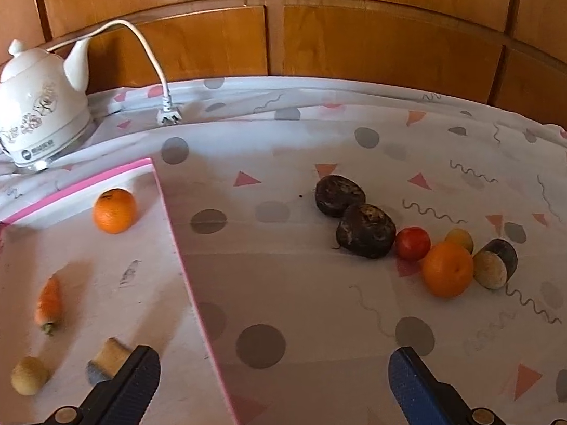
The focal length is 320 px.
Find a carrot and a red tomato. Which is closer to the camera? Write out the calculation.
Carrot: pixel (49, 304), depth ≈ 19.4 cm
Red tomato: pixel (412, 243), depth ≈ 23.1 cm
Depths: 19.4 < 23.1
Closer to the camera: carrot
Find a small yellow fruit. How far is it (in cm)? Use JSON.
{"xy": [464, 236], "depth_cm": 23.7}
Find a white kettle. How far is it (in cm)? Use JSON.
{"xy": [40, 102], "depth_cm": 30.5}
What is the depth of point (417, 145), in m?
0.35
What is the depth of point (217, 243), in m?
0.25
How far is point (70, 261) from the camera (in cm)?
24.3
